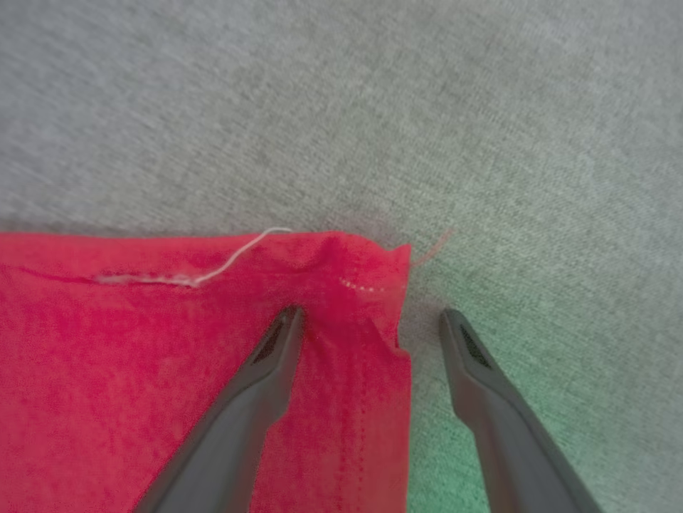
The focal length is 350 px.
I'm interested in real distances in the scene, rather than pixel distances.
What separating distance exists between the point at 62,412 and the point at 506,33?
158mm

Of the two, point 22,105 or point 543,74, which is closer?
point 22,105

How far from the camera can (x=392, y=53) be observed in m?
0.094

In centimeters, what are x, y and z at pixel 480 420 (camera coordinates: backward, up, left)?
(-6.9, -3.3, -2.8)

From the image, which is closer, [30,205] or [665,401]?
[30,205]

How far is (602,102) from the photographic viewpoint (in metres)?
0.105

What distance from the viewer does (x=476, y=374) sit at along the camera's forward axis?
0.239 feet

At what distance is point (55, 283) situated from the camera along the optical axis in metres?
0.088

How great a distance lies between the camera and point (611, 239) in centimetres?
10.3

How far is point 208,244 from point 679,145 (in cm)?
15.2

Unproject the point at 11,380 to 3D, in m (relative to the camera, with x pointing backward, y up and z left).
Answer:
(-0.087, -0.030, 0.080)

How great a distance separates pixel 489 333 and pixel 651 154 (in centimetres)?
8.2

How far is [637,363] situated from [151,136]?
152 millimetres

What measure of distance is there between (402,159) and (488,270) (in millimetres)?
39

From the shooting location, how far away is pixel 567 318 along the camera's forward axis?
0.099 meters

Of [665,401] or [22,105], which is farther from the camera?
[665,401]

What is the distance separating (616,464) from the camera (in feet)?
0.335

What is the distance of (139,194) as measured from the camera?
0.277ft

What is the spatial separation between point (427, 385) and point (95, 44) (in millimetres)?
117

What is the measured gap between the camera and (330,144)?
0.297ft

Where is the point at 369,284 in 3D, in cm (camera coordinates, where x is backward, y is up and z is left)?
(-9.3, -0.7, -0.7)
